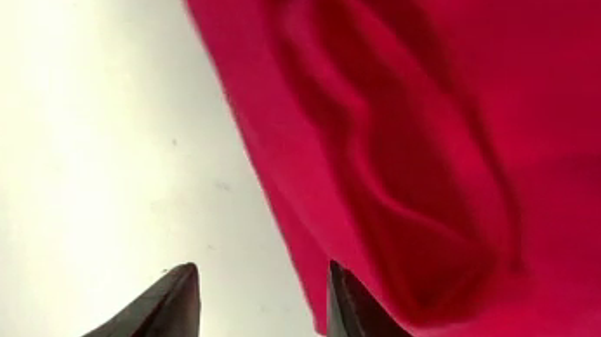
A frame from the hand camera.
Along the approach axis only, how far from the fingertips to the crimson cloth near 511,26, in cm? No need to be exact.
5 cm
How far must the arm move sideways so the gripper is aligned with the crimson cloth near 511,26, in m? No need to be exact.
right by 0.06 m
